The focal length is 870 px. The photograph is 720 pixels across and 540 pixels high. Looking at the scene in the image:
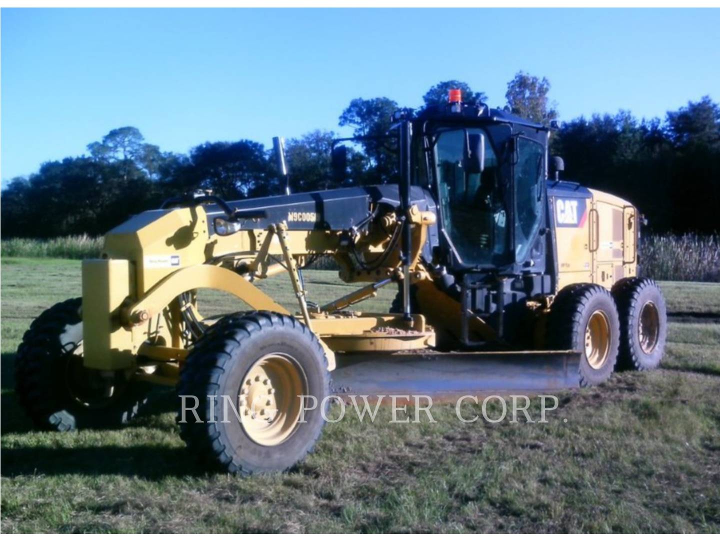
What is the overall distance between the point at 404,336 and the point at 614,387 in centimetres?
245

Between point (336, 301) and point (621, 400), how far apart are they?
8.98ft

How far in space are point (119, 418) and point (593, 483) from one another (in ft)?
12.1

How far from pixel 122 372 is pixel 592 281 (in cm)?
539

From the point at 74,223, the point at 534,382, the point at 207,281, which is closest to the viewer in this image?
the point at 207,281

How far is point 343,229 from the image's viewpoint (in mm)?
7152

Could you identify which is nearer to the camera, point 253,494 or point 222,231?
point 253,494

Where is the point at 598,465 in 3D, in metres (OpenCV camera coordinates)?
(1.56, 1.27, 5.65)

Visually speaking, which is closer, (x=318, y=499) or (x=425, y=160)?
(x=318, y=499)

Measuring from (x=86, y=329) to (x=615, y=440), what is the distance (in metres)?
3.82

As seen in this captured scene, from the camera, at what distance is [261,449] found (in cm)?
553

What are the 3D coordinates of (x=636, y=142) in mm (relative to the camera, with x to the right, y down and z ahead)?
(13431, -6200, 42031)

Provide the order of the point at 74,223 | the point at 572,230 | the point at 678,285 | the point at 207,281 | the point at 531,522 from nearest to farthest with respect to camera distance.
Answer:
1. the point at 531,522
2. the point at 207,281
3. the point at 572,230
4. the point at 678,285
5. the point at 74,223

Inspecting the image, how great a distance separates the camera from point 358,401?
22.9ft

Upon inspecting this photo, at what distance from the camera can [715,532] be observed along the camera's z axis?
4492 millimetres

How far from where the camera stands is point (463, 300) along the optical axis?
7977mm

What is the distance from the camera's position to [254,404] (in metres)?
5.70

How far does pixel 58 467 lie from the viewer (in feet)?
18.6

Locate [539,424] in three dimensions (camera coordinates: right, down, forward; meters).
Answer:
(1.41, 1.21, 6.79)

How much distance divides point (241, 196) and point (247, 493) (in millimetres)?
23326

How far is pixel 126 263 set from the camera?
5836 mm

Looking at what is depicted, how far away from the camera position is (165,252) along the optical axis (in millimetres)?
6012

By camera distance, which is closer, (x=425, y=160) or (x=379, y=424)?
(x=379, y=424)
